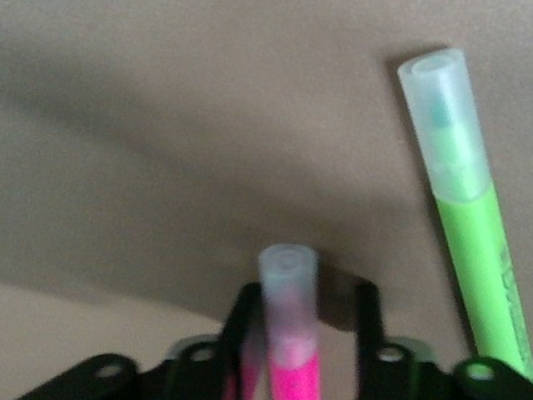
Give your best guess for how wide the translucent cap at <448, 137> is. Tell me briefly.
It's about 1.5 cm across.
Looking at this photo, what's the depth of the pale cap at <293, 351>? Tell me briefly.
15.5 cm, roughly.
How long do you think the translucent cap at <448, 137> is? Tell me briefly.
Maybe 3.8 cm.
